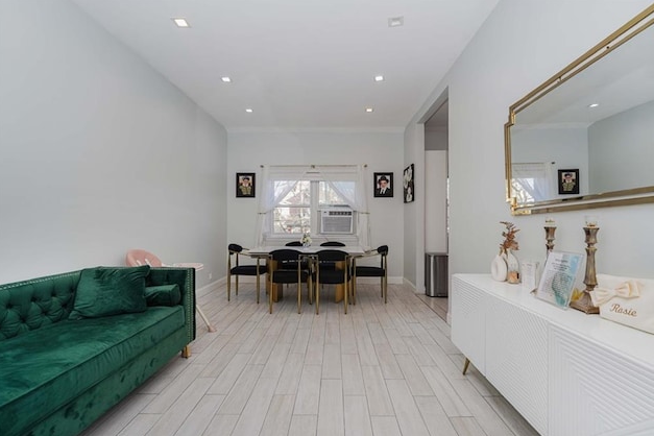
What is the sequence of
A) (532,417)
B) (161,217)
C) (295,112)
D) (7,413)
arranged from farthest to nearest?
(295,112), (161,217), (532,417), (7,413)

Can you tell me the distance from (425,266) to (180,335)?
3.81 m

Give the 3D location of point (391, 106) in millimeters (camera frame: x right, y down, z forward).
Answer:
(1033, -1771, 4706)

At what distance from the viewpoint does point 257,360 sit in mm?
2591

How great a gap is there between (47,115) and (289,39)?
2131 millimetres

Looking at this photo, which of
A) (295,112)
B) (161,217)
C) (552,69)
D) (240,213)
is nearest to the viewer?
(552,69)

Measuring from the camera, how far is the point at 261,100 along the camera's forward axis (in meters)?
4.49

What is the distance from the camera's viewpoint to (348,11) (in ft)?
8.40

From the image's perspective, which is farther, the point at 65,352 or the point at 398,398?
the point at 398,398

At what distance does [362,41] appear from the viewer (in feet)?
9.72

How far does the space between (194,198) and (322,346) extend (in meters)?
3.07

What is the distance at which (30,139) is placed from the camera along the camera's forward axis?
7.02 ft

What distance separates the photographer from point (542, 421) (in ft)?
4.49

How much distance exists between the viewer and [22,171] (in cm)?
209

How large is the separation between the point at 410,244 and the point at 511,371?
3806 millimetres

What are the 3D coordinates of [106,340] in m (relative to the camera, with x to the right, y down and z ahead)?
(-1.30, 0.72, 1.75)

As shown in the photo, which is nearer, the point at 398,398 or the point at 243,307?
the point at 398,398

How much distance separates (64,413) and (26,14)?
2647 millimetres

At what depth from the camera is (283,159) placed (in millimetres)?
5943

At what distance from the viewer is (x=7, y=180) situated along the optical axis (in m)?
2.00

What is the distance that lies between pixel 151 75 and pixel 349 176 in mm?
3555

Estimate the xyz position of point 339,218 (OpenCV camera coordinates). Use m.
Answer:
(0.25, 0.01, 5.96)

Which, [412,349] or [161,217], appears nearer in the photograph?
[412,349]
